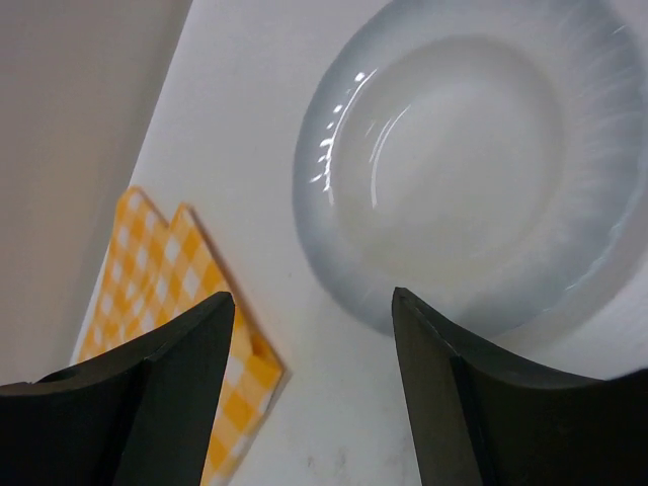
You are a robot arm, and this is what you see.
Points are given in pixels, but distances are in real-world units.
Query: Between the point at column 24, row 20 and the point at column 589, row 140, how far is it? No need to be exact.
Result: Looks like 489 millimetres.
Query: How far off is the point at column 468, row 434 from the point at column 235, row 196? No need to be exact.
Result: I get 316 millimetres.
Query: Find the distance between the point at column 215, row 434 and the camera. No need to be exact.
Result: Looks like 347 millimetres.
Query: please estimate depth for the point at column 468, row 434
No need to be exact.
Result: Roughly 71 millimetres.
